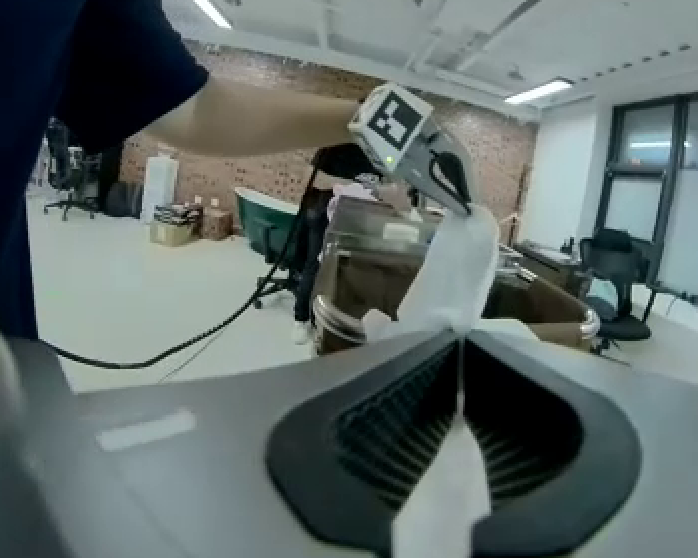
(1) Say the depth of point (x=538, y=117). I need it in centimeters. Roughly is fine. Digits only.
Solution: 349
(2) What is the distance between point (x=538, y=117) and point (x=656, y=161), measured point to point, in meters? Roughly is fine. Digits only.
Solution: 2.13
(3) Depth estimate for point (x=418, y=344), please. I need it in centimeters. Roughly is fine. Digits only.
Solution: 11
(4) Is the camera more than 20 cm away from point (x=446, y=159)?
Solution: yes
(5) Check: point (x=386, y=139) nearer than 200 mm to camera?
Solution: no
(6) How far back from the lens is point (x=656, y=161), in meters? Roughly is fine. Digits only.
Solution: 1.88
